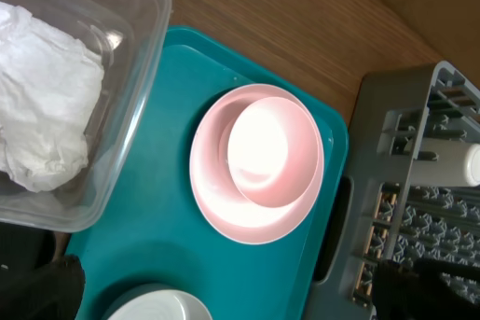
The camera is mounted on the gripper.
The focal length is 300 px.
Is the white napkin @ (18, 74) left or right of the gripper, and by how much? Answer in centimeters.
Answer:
Left: 16 centimeters
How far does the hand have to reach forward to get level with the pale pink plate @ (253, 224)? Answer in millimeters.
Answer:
233 millimeters
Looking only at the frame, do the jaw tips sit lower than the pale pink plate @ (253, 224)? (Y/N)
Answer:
Y
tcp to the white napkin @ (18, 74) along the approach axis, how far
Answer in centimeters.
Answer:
17 centimeters
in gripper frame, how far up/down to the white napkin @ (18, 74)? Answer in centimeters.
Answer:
Up: 3 centimeters
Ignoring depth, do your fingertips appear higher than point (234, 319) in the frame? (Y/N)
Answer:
Y
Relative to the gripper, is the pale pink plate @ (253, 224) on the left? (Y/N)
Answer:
N
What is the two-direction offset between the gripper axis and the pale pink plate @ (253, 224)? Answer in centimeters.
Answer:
Right: 3 centimeters, down: 16 centimeters
